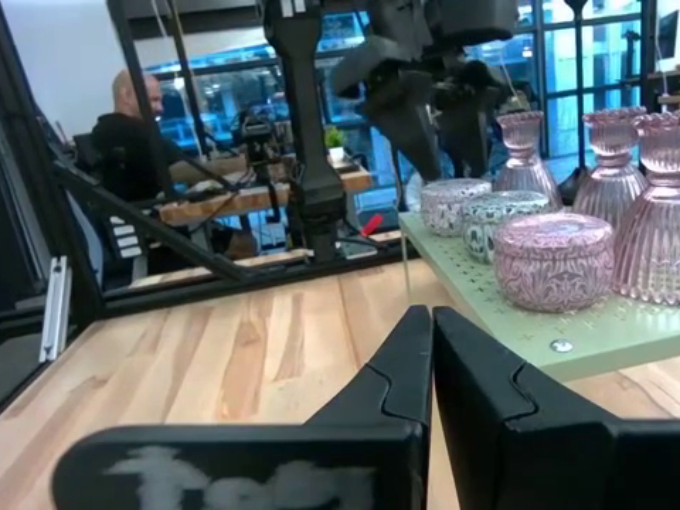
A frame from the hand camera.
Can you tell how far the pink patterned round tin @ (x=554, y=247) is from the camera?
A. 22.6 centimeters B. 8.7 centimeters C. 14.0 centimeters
A. 22.6 centimeters
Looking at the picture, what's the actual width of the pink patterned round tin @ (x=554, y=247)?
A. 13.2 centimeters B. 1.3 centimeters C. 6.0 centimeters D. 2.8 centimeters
C. 6.0 centimeters
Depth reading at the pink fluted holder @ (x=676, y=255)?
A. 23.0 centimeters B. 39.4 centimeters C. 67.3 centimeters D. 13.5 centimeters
A. 23.0 centimeters
